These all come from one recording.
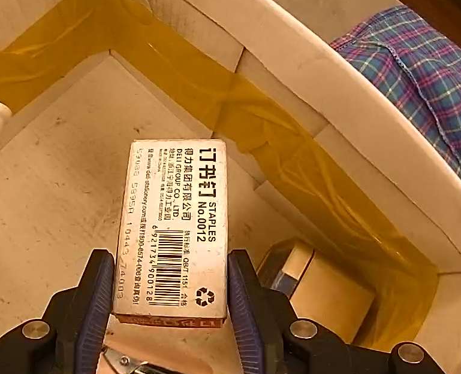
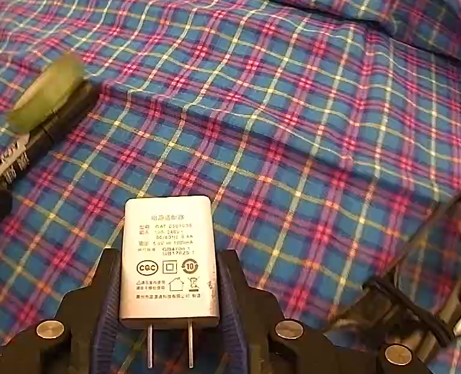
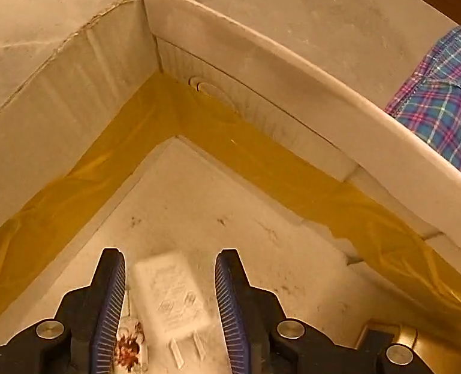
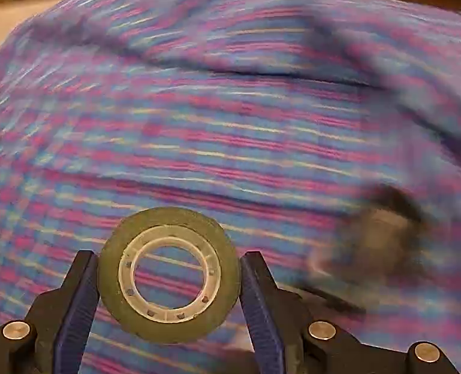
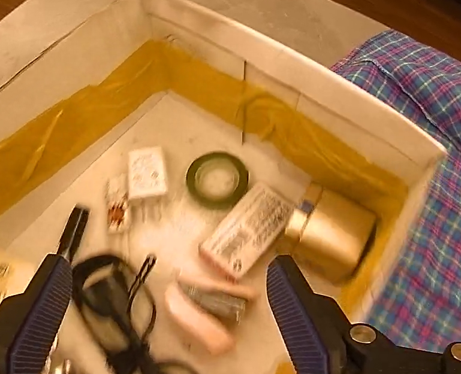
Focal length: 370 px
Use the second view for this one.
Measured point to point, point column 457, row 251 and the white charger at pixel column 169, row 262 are 11.8 cm apart.
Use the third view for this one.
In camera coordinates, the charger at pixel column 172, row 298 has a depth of 17.2 cm.
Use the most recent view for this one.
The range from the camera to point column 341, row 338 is 7.8 cm.
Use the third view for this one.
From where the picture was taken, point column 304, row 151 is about 13.0 cm away.
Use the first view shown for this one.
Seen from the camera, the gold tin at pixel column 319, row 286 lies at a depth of 16.2 cm.
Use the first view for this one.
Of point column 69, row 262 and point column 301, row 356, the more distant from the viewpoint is point column 69, row 262.
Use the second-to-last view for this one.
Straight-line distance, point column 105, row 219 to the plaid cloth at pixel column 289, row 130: 13.1 cm.
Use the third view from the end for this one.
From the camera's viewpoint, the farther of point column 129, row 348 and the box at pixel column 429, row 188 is point column 129, row 348.
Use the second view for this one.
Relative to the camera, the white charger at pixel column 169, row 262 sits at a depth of 10.9 cm.
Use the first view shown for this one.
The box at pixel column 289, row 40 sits 10.8 cm from the camera.
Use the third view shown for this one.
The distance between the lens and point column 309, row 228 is 20.2 cm.
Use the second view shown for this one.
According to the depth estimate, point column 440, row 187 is 14.9 cm from the camera.
